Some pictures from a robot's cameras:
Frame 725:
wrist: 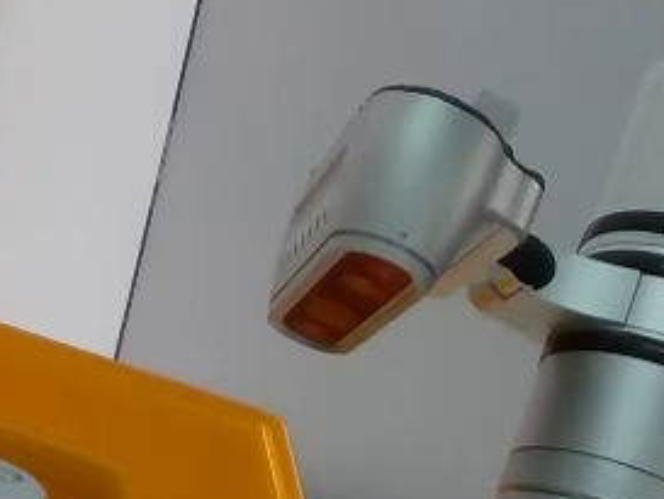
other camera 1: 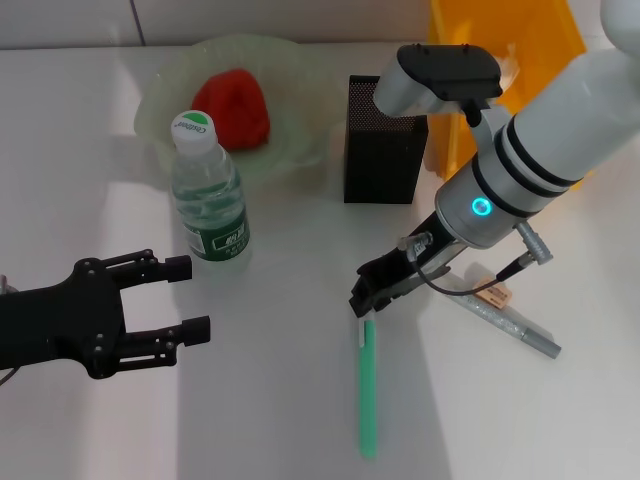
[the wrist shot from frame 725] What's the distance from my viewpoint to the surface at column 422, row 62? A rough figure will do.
91 centimeters
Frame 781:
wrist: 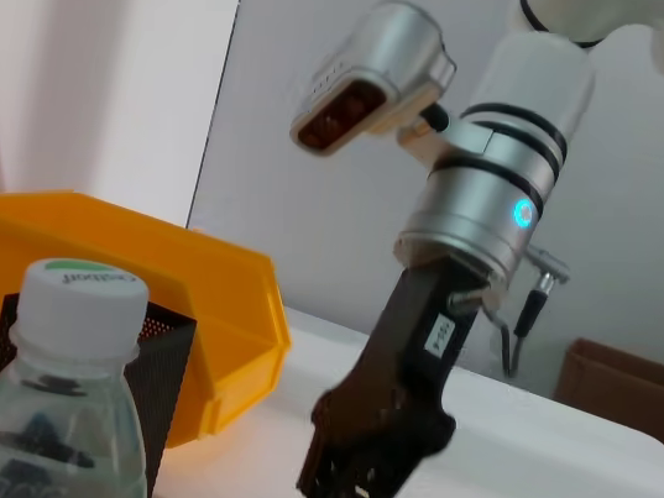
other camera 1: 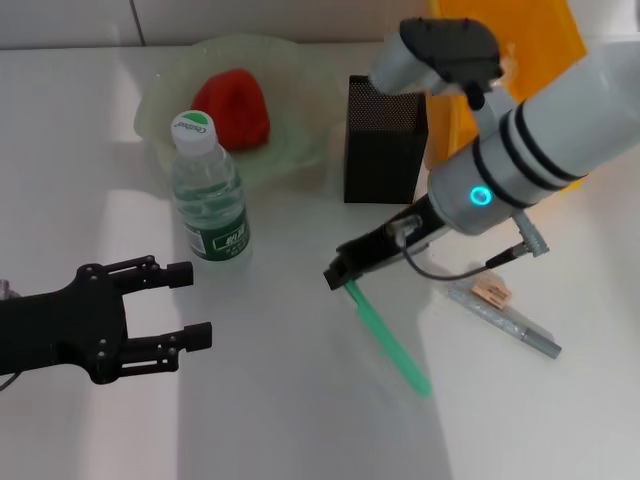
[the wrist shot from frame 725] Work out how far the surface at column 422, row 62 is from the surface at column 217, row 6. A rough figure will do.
14 centimeters
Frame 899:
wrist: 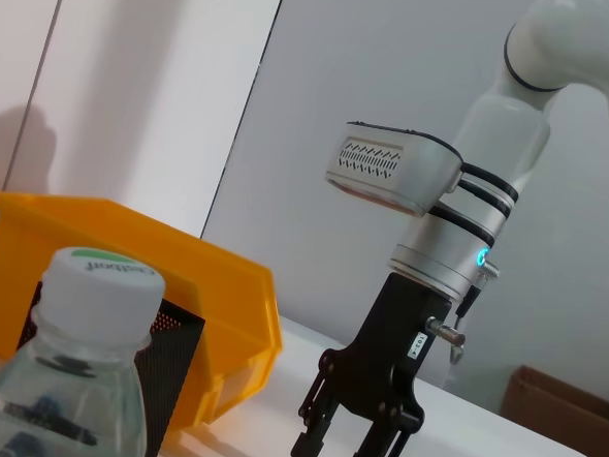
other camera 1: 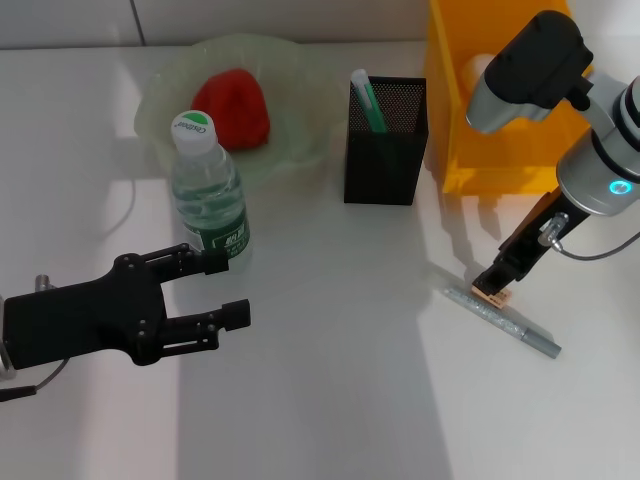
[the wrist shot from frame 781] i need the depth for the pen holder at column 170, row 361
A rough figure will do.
39 centimeters
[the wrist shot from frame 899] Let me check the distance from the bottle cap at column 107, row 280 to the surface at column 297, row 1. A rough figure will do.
81 centimeters
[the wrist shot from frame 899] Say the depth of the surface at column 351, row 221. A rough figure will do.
88 centimeters
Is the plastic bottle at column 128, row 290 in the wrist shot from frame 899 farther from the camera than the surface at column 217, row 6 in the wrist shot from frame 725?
nope
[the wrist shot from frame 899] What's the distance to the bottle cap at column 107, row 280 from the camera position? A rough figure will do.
16 centimeters
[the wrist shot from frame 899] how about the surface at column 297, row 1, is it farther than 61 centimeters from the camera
yep
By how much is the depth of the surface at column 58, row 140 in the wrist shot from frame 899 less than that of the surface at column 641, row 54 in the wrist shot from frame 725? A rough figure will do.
29 centimeters
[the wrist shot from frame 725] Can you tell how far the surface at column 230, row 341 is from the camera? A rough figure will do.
94 centimeters
